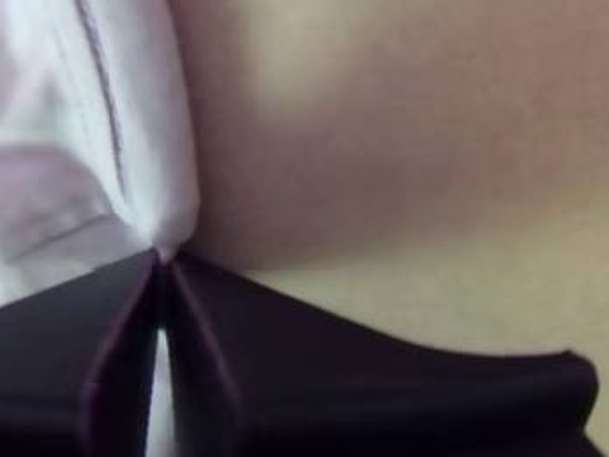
checking depth order, the spot at <352, 406> or the spot at <53, 90> nearer the camera?
The spot at <352, 406> is the nearer one.
In this picture, how far from the camera is the spot at <449, 94> (cm)?
The depth is 9.2 centimetres.
Is it more than 6.9 centimetres from the camera to the spot at <214, 29>?
Yes.
the camera and the spot at <218, 295> more than 20 centimetres apart?
No.
What's the range from the camera to the spot at <459, 112> (cm)?
The camera is 9.3 centimetres from the spot at <459, 112>.
How far off is the spot at <403, 134> from whoever took this picture (cm)?
Somewhere near 9.6 centimetres.
